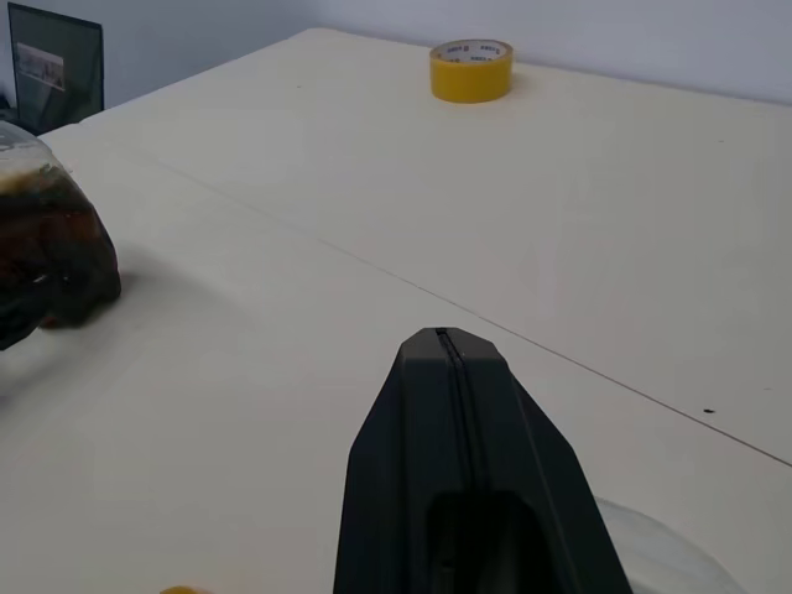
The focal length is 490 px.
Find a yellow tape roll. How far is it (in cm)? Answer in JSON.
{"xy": [472, 69], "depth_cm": 47.9}
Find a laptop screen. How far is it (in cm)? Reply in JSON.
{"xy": [57, 77], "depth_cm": 83.0}
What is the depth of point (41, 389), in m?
0.27
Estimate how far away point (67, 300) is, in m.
0.30
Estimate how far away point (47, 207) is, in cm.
27.4
